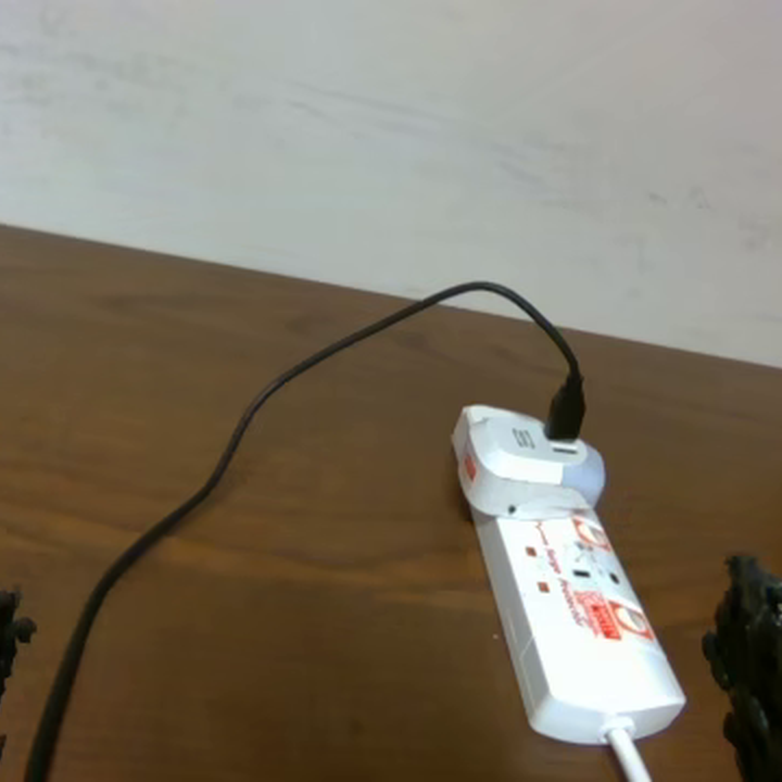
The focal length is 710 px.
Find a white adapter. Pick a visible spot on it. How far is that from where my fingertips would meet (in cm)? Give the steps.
Where the fingertips would meet: pixel (346, 646), depth ≈ 9.5 cm
White adapter: pixel (598, 683), depth ≈ 27.0 cm
Forward = object depth - fingertip depth = 27.0 - 9.5 = 17.5 cm
Right of the fingertips ≈ 9.7 cm
Down from the fingertips ≈ 7.9 cm
Distance = √(forward² + right² + down²) = √(17.5² + 9.7² + 7.9²) = 21.5 cm
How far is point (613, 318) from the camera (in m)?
0.65
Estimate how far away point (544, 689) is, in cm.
27.0
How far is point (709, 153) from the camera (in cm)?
57.1
